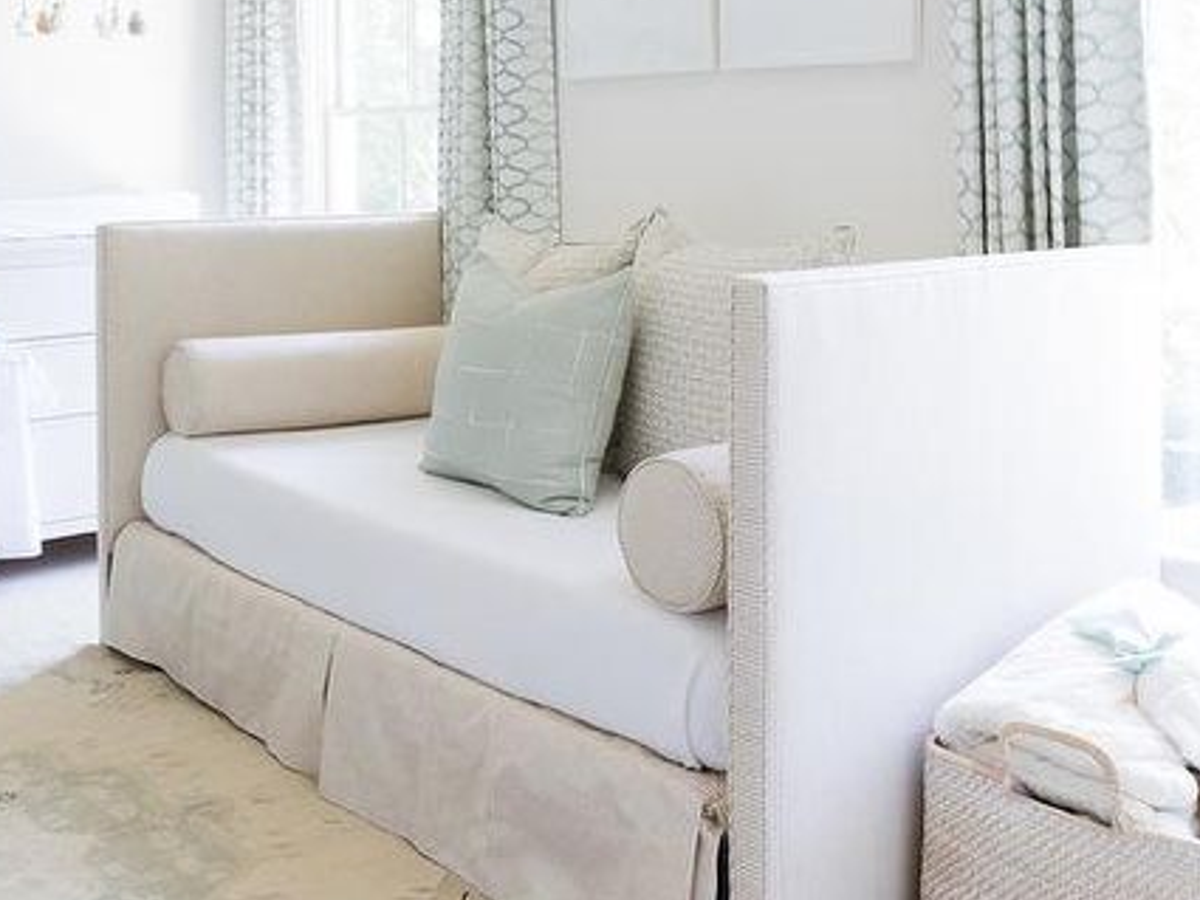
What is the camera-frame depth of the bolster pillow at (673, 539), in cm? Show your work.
Edge pixels: (676, 450), (676, 614)
Physical size parallel to the image plane ~ 19.9 cm
Size in pixels = 614 - 450 = 164 px
Focal length ~ 1610 px
Distance from the camera = focal length * physical size / size in pixels = 1610 * 19.9 / 164 = 195.4 cm
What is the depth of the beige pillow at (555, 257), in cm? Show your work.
Edge pixels: (478, 248), (638, 248)
Physical size parallel to the image plane ~ 29.6 cm
Size in pixels = 638 - 478 = 160 px
Distance from the camera = focal length * physical size / size in pixels = 1610 * 29.6 / 160 = 297.9 cm
